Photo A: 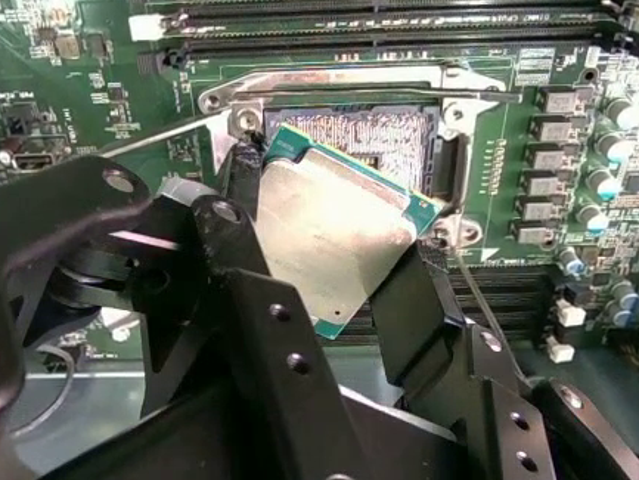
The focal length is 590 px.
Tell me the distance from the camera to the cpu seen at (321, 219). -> ~14.6 cm
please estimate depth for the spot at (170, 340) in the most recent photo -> ~10.9 cm
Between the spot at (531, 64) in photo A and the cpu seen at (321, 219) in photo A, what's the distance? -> ~10.0 cm
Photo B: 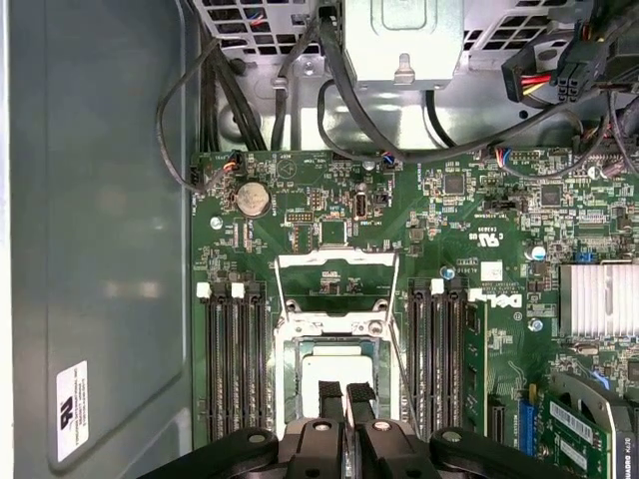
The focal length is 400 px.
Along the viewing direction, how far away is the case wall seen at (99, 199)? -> ~15.5 cm
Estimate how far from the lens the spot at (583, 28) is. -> ~15.9 cm
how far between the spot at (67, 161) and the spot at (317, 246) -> ~13.9 cm
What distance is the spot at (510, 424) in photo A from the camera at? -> ~8.9 cm
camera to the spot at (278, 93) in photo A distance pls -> ~19.3 cm
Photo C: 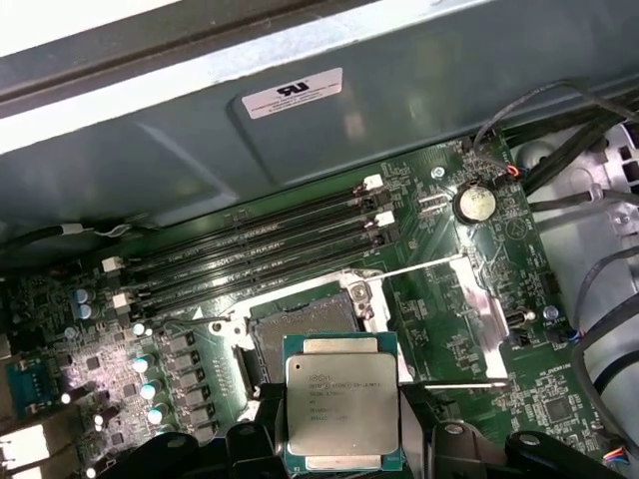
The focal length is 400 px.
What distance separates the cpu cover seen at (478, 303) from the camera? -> ~22.0 cm
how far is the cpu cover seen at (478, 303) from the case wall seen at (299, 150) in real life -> ~13.1 cm
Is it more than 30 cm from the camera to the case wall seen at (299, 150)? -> no
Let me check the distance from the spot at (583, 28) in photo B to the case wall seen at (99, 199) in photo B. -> ~20.7 cm
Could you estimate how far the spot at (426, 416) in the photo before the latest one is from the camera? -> ~23.9 cm
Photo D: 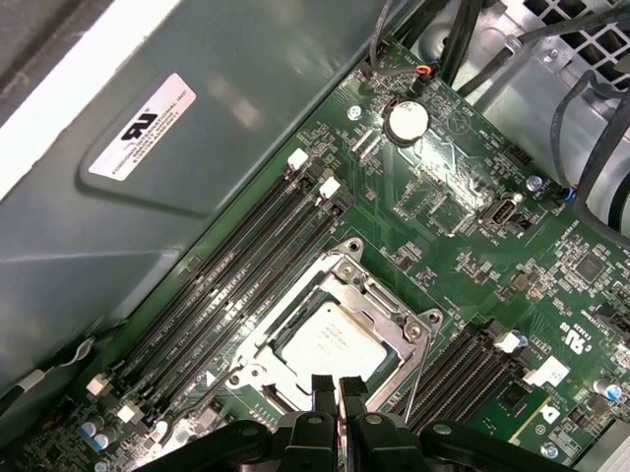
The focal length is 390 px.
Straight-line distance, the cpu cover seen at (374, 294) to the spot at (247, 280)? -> ~6.5 cm
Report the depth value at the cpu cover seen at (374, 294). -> ~19.7 cm
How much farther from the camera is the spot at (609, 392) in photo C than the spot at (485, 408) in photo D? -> 3.1 cm
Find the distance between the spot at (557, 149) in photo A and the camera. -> ~20.6 cm
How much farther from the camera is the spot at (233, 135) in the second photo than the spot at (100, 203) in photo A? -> 16.4 cm
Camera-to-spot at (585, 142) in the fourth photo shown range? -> ~21.5 cm
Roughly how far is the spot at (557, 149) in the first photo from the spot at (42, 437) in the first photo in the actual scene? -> ~22.3 cm
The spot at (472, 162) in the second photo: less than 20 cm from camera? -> no
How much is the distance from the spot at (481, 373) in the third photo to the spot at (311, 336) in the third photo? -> ~11.6 cm
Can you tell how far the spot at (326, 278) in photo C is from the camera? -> ~22.2 cm
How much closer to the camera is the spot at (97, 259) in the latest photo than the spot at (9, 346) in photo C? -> 7.3 cm
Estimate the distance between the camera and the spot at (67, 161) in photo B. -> ~13.6 cm
